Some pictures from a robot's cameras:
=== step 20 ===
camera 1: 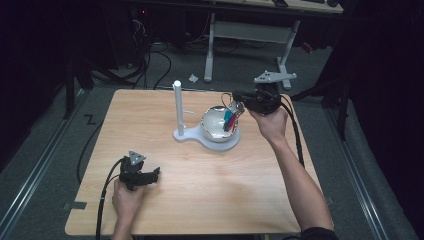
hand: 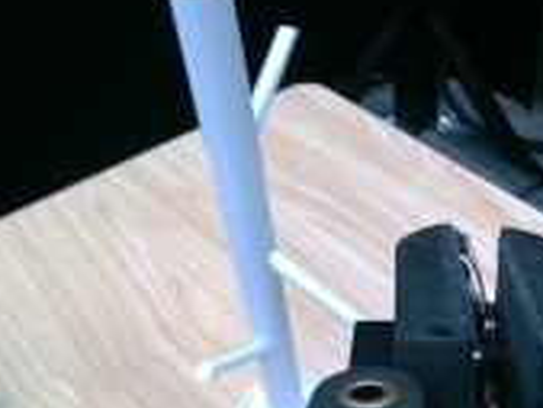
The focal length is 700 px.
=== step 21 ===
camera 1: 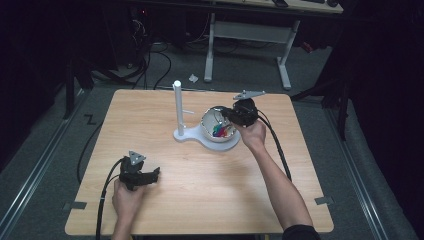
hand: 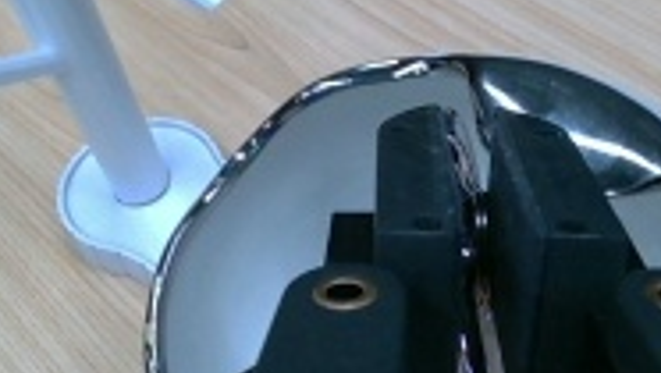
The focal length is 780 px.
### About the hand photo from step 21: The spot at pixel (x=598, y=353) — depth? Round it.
Roughly 0.08 m from the viewpoint.

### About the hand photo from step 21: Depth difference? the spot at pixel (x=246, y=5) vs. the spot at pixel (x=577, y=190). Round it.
The spot at pixel (x=246, y=5) sits 0.27 m further back.

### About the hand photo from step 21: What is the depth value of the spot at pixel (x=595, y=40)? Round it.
Around 0.31 m.

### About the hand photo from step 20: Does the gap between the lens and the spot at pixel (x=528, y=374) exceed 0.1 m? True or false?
False.

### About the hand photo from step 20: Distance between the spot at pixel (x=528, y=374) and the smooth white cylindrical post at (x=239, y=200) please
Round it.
Looks like 0.21 m.

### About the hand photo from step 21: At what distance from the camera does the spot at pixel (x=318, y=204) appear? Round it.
It's roughly 0.20 m from the lens.

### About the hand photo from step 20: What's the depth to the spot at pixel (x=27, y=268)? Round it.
Close to 0.54 m.

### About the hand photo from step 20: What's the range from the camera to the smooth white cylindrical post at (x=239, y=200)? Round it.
Maybe 0.28 m.

